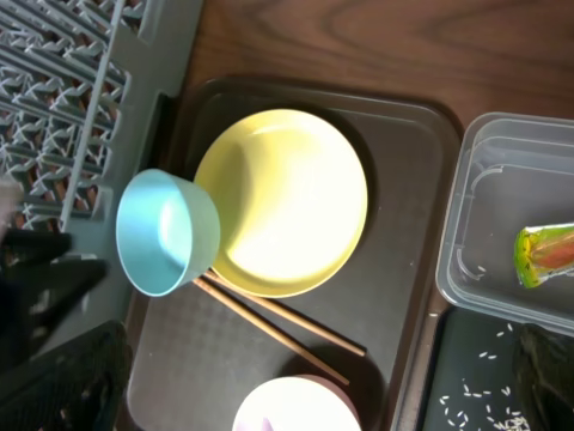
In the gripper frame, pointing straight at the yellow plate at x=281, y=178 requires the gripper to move down.
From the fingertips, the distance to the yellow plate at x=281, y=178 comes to 31.7 cm.
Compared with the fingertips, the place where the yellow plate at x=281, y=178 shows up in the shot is higher.
